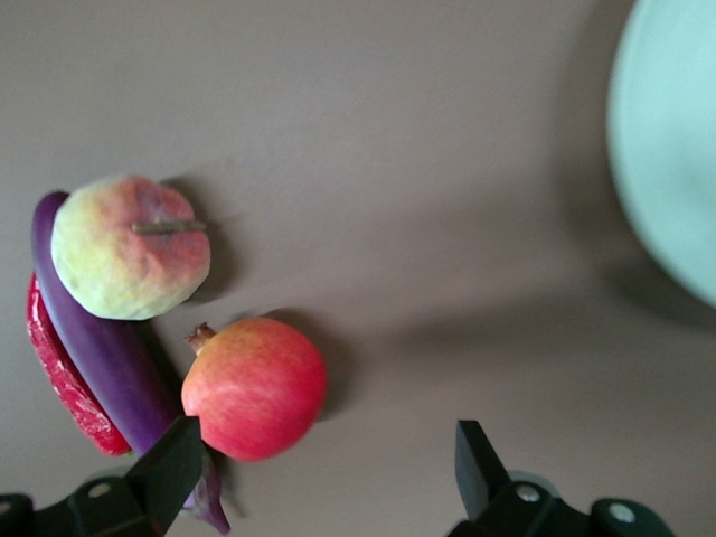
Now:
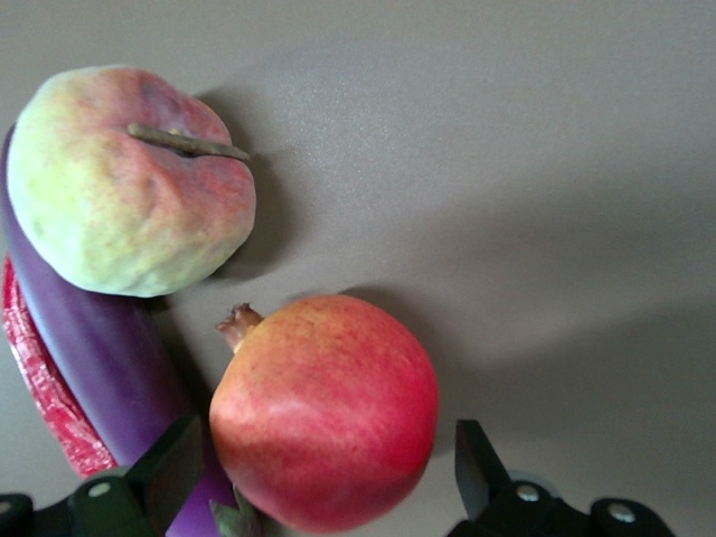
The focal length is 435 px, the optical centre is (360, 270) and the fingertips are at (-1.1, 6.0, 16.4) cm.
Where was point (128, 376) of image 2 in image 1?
[124, 369]
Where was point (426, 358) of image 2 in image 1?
[316, 357]
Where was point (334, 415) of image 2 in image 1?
[254, 392]
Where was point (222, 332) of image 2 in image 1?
[189, 342]
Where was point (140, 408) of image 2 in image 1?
[132, 391]
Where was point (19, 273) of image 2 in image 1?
[47, 302]
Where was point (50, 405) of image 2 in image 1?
[65, 388]
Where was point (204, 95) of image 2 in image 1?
[174, 178]
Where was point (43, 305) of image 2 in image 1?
[65, 324]
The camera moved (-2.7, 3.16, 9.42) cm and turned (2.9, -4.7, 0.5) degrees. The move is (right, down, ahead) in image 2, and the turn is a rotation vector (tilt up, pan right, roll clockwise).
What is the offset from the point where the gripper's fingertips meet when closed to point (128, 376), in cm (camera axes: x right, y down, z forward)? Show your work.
In image 1: (124, 369)
Lens distortion: small
Without the rotation = (124, 369) rotated by (-2.9, 4.7, -0.5) degrees = (167, 390)
Disparity in x = 167 - 128 = 39 px
Pixels from centre = 167 - 360 = -193 px
Depth = (focal length * move right - pixels from centre * move ahead) / disparity = (435 * (-2.7) - (-193) * 9.42) / 39 = (-1174.5 - (-1818.06)) / 39 = 643.56 / 39 = 16.5 cm
Right of the camera = (x - centre x) * depth / focal length = (128 - 360) * 16.5 / 435 = -8.8 cm
Down from the camera = (y - centre y) * depth / focal length = (376 - 270) * 16.5 / 435 = 4.0 cm
Offset = (right, down, depth) - fingertips = (-8.8, 4.0, 16.5) - (-1.1, 6.0, 16.4) = (-7.7, -2.0, 0.1) cm
Between the fingers? no
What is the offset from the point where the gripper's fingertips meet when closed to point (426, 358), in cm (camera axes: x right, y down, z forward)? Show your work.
In image 1: (316, 357)
Lens distortion: small
Without the rotation = (316, 357) rotated by (-2.9, 4.7, -0.5) degrees = (352, 380)
Disparity in x = 352 - 426 = -74 px
Pixels from centre = 352 - 360 = -8 px
Depth = (focal length * move right - pixels from centre * move ahead) / disparity = (435 * (-2.7) - (-8) * 9.42) / (-74) = (-1174.5 - (-75.36)) / (-74) = -1099.14 / (-74) = 14.9 cm
Right of the camera = (x - centre x) * depth / focal length = (426 - 360) * 14.9 / 435 = 2.3 cm
Down from the camera = (y - centre y) * depth / focal length = (358 - 270) * 14.9 / 435 = 3.0 cm
Offset = (right, down, depth) - fingertips = (2.3, 3.0, 14.9) - (-1.1, 6.0, 16.4) = (3.4, -3.0, -1.5) cm
Between the fingers? no
